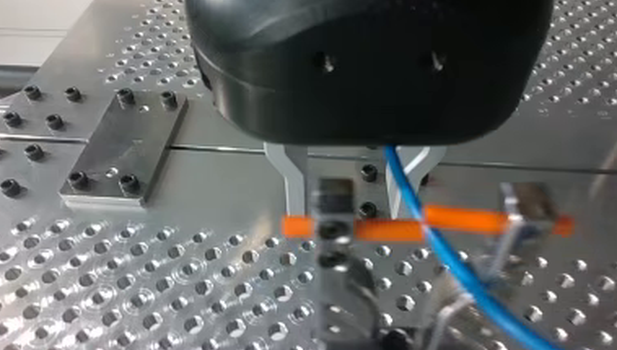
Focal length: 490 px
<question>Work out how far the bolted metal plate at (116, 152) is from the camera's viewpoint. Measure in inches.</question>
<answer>approx. 12.3 in</answer>
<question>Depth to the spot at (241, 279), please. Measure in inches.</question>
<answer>approx. 9.9 in</answer>
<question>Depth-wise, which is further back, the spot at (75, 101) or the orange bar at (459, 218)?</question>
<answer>the spot at (75, 101)</answer>
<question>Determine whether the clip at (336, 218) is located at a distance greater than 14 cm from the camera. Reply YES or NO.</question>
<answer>NO</answer>
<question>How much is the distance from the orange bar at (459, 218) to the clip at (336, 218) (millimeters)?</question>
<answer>approx. 19 mm</answer>
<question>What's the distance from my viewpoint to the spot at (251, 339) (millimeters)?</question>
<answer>approx. 230 mm</answer>
